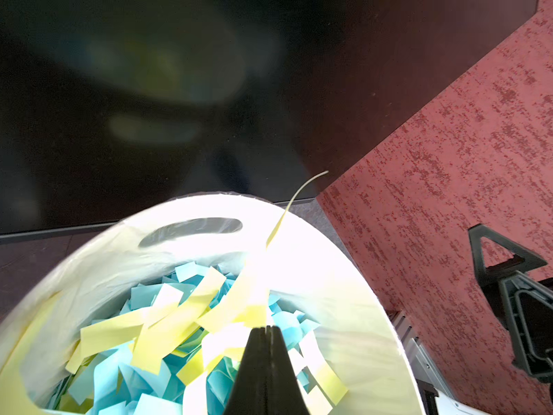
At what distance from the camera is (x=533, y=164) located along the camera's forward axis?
0.488 m

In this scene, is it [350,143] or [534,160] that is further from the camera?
[534,160]

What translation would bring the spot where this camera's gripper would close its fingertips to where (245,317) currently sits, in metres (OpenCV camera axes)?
(-0.023, 0.041, 0.108)

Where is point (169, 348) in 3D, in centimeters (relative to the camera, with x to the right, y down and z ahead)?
(-8.4, 10.3, 17.8)

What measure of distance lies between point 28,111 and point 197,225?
11.6 cm

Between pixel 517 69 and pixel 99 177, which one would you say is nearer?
pixel 99 177

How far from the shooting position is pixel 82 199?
17.4 cm

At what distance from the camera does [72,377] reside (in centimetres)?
16.3

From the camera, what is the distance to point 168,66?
12.4 centimetres

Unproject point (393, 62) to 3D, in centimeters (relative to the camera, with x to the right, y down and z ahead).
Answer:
(11.3, -13.2, 23.0)

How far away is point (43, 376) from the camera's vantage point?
0.444 ft

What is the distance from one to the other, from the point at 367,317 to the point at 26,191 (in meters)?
0.279

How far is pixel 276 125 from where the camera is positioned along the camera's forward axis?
221 millimetres

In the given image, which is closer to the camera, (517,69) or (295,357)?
(295,357)

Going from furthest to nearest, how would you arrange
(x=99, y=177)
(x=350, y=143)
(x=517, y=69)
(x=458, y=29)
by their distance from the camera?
(x=517, y=69) > (x=350, y=143) > (x=458, y=29) > (x=99, y=177)

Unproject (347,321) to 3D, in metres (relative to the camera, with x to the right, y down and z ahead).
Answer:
(0.070, 0.107, 0.238)

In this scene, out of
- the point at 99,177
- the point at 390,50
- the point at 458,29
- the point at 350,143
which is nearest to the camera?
the point at 99,177

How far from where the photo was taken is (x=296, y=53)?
161 mm

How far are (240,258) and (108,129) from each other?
0.164 meters

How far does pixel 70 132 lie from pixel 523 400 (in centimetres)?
92.6

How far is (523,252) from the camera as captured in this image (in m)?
0.286

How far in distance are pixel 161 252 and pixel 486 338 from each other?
0.766 metres

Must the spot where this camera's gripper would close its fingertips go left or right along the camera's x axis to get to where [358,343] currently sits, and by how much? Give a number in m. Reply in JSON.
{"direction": "right", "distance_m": 0.084}

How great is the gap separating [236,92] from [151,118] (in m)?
0.060

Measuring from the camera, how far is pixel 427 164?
1.994ft

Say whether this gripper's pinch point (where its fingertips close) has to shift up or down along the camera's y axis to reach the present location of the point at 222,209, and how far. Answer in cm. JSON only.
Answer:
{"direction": "up", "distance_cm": 4.8}

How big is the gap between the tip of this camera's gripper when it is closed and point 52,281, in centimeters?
10.0
